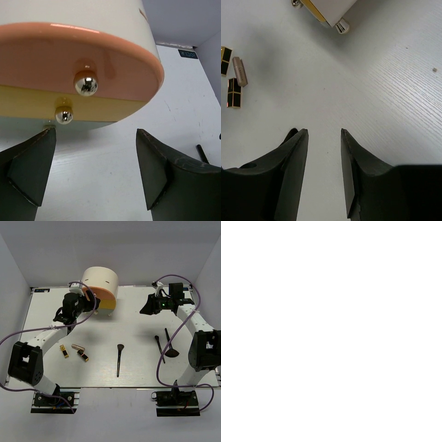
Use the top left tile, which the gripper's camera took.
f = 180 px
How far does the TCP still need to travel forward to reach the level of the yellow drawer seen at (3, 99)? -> Roughly 1.8 in
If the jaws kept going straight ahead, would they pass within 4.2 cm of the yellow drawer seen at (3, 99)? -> No
